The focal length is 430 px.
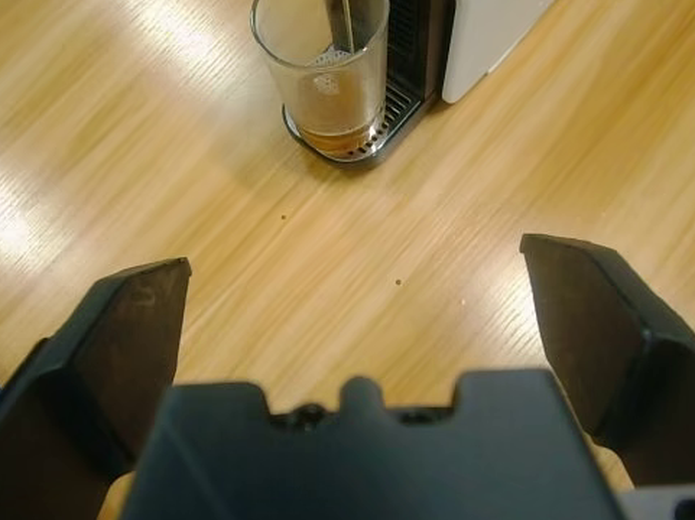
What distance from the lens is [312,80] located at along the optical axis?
23.5 centimetres

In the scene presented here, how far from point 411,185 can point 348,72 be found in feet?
0.344

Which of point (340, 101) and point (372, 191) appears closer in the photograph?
point (340, 101)

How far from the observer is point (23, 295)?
12.53 inches

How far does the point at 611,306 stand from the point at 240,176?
0.292 metres

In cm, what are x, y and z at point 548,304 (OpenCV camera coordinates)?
(5.0, 1.1, 10.7)

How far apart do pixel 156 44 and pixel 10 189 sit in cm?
16.9

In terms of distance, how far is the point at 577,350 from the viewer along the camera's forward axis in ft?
0.304

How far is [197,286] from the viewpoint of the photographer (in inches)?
12.15

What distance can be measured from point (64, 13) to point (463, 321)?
436 millimetres

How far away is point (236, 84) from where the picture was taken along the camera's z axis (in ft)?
1.172

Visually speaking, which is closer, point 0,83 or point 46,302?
point 46,302

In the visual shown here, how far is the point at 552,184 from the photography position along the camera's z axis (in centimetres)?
30.8

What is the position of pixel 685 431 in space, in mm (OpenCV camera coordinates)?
(56, 28, 69)

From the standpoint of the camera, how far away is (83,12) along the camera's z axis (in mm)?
395

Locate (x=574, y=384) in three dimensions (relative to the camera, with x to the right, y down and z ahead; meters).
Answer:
(0.050, 0.028, 0.093)

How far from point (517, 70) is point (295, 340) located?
264 mm

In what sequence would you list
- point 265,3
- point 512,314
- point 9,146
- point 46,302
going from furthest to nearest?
point 9,146
point 46,302
point 512,314
point 265,3

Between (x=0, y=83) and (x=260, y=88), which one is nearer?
(x=260, y=88)

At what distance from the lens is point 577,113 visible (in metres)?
0.322

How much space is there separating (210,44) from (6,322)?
27.0 centimetres

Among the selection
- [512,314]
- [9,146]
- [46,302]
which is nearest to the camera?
[512,314]

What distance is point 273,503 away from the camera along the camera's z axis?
43 mm
